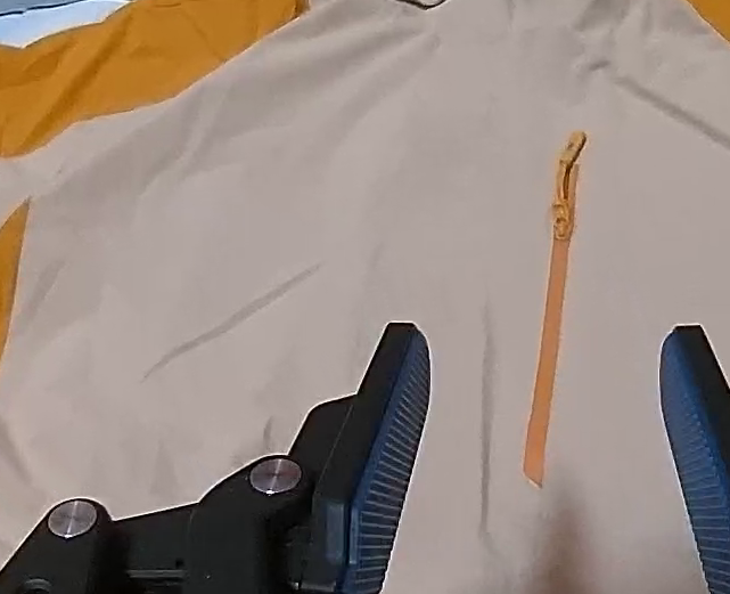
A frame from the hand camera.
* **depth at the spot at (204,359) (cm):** 30
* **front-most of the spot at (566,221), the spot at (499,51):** spot at (566,221)
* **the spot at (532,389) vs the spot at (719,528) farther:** spot at (532,389)
